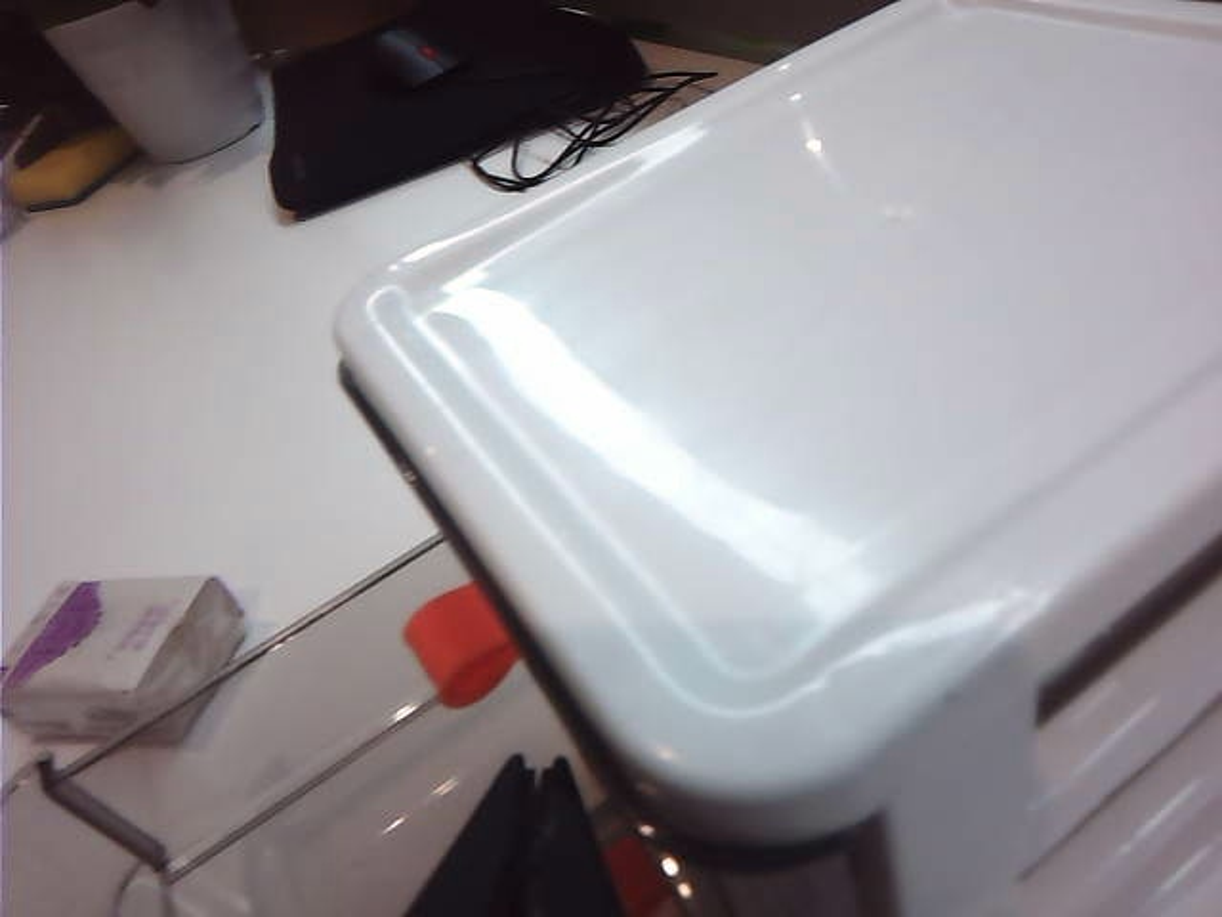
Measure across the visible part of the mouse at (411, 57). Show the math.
Physical size ~ 4.5 cm
Endpoints: (394, 81), (426, 38)
Apparent size = sqrt((426 - 394)**2 + (81 - 38)**2) = 54 px
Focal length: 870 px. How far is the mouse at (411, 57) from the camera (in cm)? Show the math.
Distance = focal length * physical size / apparent size = 870 * 4.5 / 54 = 72.5 cm
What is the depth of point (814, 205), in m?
0.150
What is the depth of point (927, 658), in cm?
8.3
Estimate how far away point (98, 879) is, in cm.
27.0
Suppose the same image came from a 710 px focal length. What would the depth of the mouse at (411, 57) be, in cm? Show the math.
Distance = focal length * physical size / apparent size = 710 * 4.5 / 54 = 59.2 cm
